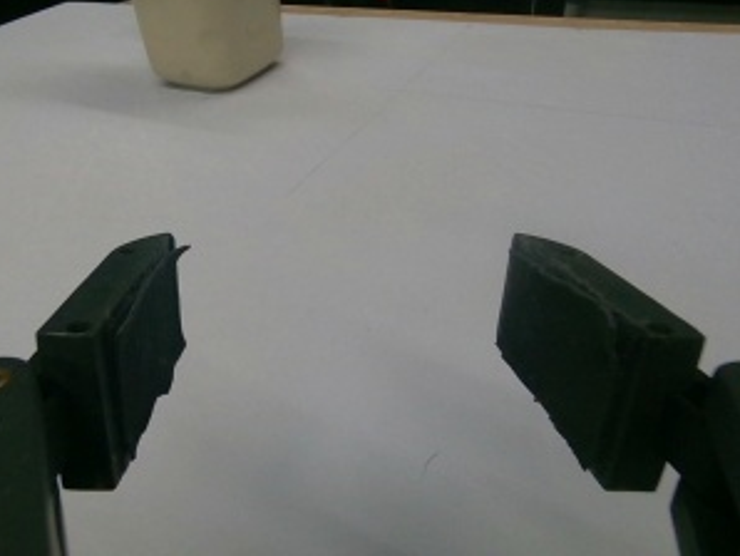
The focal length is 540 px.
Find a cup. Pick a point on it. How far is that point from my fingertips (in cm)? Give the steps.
Where the fingertips would meet: pixel (339, 299), depth ≈ 11.2 cm
Cup: pixel (204, 23), depth ≈ 33.4 cm
Ahead = object depth - fingertip depth = 33.4 - 11.2 = 22.2 cm
Right of the fingertips ≈ -6.6 cm
Down from the fingertips ≈ -15.5 cm
Total distance = √(ahead² + right² + down²) = √(22.2² + (-6.6)² + (-15.5)²) = 27.9 cm
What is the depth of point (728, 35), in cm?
35.0
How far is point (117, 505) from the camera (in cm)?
14.1
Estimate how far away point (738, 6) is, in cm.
131.8
